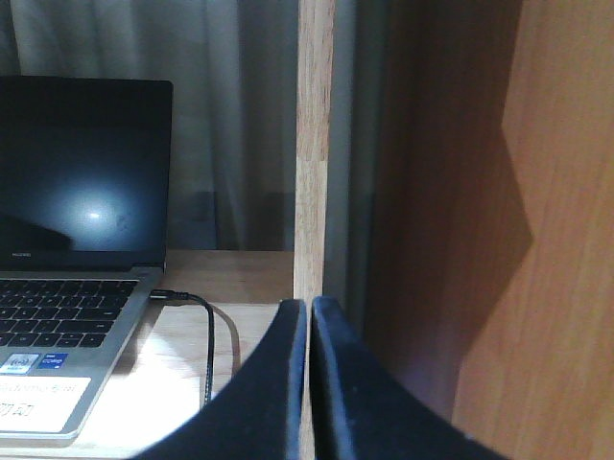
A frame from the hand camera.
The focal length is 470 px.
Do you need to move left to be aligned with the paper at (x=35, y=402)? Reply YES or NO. YES.
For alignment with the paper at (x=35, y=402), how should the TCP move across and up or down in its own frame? The gripper should go 19.0 cm left and 17.6 cm down.
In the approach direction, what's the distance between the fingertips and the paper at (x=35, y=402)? Estimated 16.9 cm.
